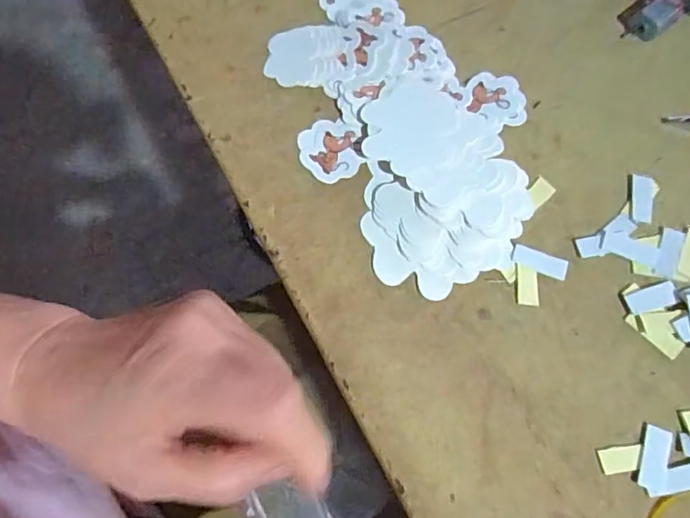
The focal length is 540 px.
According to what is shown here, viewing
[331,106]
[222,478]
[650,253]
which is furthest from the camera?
[331,106]

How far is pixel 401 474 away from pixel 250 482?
0.231 feet

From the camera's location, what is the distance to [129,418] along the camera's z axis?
0.199 meters

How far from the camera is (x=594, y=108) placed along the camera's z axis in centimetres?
31.8

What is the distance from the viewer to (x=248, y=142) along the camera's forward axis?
0.311m

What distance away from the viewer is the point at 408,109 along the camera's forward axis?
305mm

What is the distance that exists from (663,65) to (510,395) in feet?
0.756

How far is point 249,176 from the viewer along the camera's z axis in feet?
0.991

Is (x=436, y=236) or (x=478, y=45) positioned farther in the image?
(x=478, y=45)

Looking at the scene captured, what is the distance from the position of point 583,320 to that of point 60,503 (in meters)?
0.282

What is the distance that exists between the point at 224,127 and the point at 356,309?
0.134m

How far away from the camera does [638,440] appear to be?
246 millimetres

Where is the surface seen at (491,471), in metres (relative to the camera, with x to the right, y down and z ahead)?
(0.066, 0.096, 0.243)

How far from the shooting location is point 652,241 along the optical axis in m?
0.283

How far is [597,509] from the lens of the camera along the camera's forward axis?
23.7 centimetres

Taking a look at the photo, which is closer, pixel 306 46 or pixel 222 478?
pixel 222 478

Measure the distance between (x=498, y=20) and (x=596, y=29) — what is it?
0.063 meters

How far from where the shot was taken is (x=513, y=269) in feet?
0.912

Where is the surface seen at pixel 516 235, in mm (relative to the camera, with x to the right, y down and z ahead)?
(90, -12, 283)

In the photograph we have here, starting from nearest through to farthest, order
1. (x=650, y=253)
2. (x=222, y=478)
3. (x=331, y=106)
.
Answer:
1. (x=222, y=478)
2. (x=650, y=253)
3. (x=331, y=106)

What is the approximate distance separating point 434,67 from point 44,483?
31.3 centimetres

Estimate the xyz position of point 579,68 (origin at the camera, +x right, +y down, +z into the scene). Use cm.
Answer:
(14.5, -11.8, 33.4)
